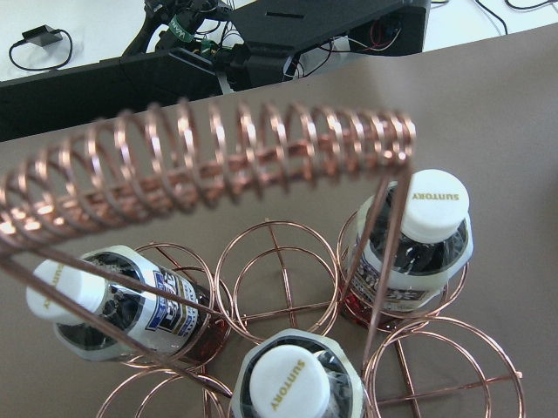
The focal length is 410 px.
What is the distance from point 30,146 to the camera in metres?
0.511

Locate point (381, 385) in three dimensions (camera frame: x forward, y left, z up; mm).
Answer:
(344, -87, -148)

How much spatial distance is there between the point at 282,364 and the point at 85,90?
1.592 ft

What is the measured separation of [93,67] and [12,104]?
0.419ft

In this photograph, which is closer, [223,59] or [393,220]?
[393,220]

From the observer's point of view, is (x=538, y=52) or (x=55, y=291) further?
(x=538, y=52)

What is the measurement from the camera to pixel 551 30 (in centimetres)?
49.2

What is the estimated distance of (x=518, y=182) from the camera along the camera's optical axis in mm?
410

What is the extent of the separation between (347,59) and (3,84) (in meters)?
0.475

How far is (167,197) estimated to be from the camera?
0.256 ft

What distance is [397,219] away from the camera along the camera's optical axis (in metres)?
0.100

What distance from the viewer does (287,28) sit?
20.08 inches

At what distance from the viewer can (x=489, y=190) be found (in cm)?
41.0

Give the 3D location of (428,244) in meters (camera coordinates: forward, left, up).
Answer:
(0.201, -0.074, -0.016)

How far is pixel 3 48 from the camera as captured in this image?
76.5 centimetres

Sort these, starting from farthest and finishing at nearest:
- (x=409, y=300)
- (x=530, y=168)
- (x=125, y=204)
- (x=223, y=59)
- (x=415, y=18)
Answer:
(x=223, y=59)
(x=415, y=18)
(x=530, y=168)
(x=409, y=300)
(x=125, y=204)

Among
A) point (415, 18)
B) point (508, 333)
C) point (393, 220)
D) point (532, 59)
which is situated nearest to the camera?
point (393, 220)

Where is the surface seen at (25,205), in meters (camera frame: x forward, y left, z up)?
(0.080, 0.050, 0.001)

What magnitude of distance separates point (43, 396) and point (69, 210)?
385 mm

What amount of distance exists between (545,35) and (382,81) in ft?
0.682

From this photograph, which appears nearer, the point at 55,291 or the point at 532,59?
the point at 55,291

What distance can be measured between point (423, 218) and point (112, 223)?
143 millimetres

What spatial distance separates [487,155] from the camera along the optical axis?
42.8 cm
